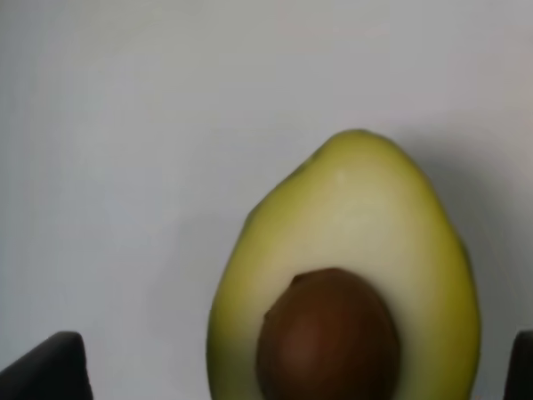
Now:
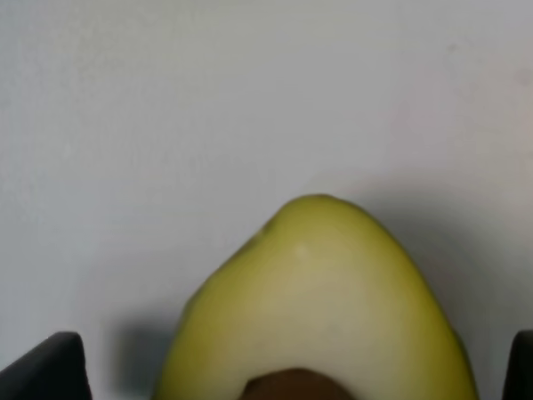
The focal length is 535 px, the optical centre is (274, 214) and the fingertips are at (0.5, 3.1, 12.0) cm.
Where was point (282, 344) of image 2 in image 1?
[322, 248]
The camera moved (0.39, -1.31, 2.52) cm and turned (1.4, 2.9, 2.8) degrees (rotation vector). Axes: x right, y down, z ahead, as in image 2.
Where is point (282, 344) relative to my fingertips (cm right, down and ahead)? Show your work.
Same point in image 1: (322, 248)
Lens distortion: small
With the camera's turn undone = (322, 248) rotated by (-1.4, -2.9, -2.8) degrees = (297, 259)
Shift in y = 259 - 344 = -85 px
Pixels from centre = 259 - 214 = 45 px
Depth = (focal length * move down - pixels from centre * move ahead) / shift = (535 * (-1.31) - 45 * 2.52) / (-85) = (-700.85 - 113.4) / (-85) = -814.25 / (-85) = 9.6 cm
Right of the camera = (x - centre x) * depth / focal length = (282 - 274) * 9.6 / 535 = 0.1 cm
Down from the camera = (y - centre y) * depth / focal length = (344 - 214) * 9.6 / 535 = 2.3 cm
Offset = (right, down, depth) - fingertips = (0.1, 2.3, 9.6) - (0.5, 3.1, 12.0) = (-0.4, -0.8, -2.4) cm
Between the fingers? maybe
